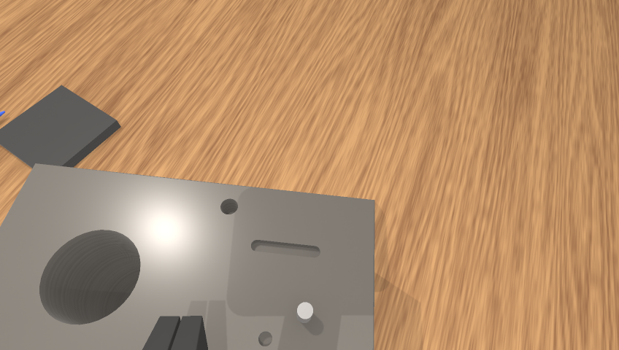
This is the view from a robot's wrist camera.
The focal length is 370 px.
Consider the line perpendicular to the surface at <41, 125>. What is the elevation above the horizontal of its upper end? about 90 deg
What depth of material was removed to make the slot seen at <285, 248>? about 3 mm
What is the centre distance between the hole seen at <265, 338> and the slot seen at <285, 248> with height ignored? about 32 mm
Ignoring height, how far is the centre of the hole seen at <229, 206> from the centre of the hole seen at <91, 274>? about 53 mm
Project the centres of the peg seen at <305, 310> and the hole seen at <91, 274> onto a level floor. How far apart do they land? about 76 mm
